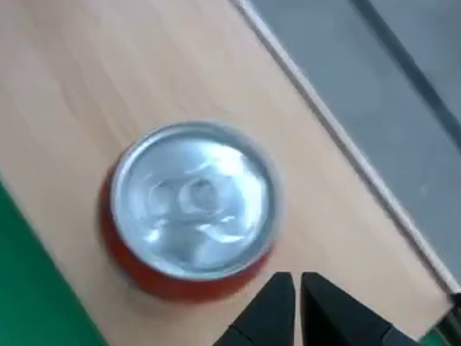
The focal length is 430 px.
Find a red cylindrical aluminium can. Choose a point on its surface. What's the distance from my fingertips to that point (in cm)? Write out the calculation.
Where the fingertips would meet: at (305, 297), depth ≈ 10.9 cm
Red cylindrical aluminium can: at (191, 203), depth ≈ 13.8 cm
Forward = object depth − fingertip depth = 13.8 − 10.9 = 2.9 cm
Right of the fingertips ≈ -3.4 cm
Down from the fingertips ≈ -2.5 cm
Distance = √(forward² + right² + down²) = √(2.9² + (-3.4)² + (-2.5)²) = 5.1 cm
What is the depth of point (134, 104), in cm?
27.3
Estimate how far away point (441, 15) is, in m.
1.696
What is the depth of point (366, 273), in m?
0.288
